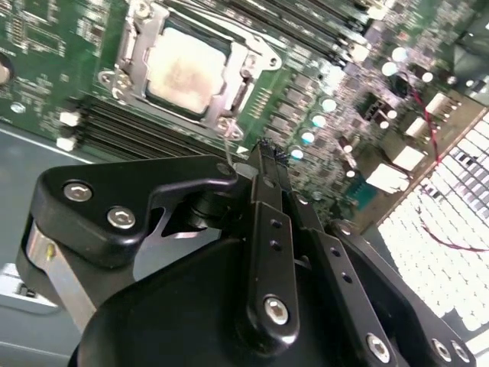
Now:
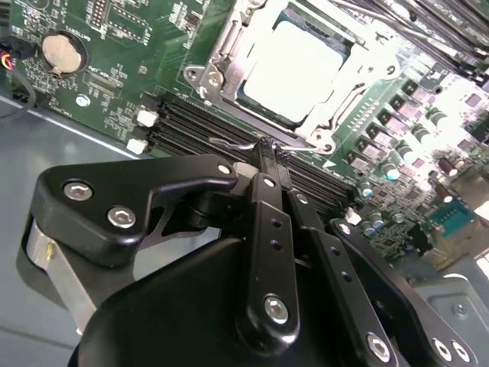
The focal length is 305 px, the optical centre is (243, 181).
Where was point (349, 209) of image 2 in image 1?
hidden
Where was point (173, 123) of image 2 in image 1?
[97, 122]
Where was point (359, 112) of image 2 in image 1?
[256, 101]
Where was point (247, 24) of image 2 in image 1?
[140, 32]
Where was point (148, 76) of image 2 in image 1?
[70, 83]
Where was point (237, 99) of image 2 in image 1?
[146, 97]
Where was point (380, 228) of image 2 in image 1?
hidden
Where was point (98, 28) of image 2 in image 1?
[20, 45]
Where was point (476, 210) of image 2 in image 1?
[368, 180]
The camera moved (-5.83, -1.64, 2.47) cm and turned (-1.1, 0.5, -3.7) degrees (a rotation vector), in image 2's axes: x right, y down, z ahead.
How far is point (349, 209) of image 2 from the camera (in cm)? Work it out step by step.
Same point in image 1: hidden, so can't triangulate
Estimated depth ≈ 20.5 cm
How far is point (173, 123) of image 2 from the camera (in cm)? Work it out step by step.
Same point in image 1: (97, 122)
Lens distortion: small
With the camera's turn undone = (97, 122) rotated by (1.1, -0.5, 3.7) degrees = (97, 106)
Disparity in x = 97 − 173 = -76 px
Pixels from centre = 97 − 243 = -146 px
Depth = (focal length × move right − pixels from centre × move ahead) / disparity = (305 × (-5.83) − (-146) × 2.47) / (-76) = (-1778.15 − (-360.62)) / (-76) = -1417.53 / (-76) = 18.7 cm
